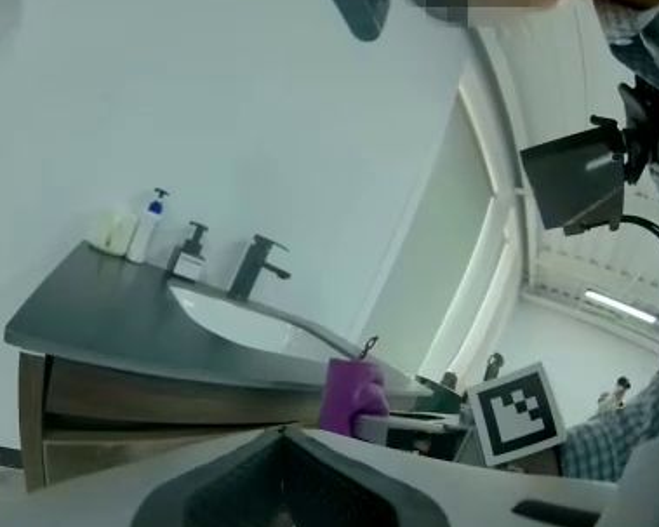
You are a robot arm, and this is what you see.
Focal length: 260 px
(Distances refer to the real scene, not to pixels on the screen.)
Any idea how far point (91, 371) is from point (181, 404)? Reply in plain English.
The real-world distance between point (91, 371) and point (181, 404) is approximately 87 millimeters.
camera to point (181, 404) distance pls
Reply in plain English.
The depth of point (181, 404) is 189 millimeters.
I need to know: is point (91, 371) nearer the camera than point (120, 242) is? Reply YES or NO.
YES
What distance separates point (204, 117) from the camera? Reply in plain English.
In this image, the depth of point (204, 117) is roughly 582 millimeters.
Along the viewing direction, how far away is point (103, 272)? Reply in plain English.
From the lens, point (103, 272) is about 345 millimeters away.
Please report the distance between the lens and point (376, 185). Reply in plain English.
From the look of it, point (376, 185) is 1073 millimeters from the camera.
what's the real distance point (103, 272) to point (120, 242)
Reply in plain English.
Taking depth into account, point (103, 272) and point (120, 242) are 155 millimeters apart.
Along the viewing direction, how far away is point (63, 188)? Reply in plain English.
The camera's distance to point (63, 188) comes out to 386 millimeters.
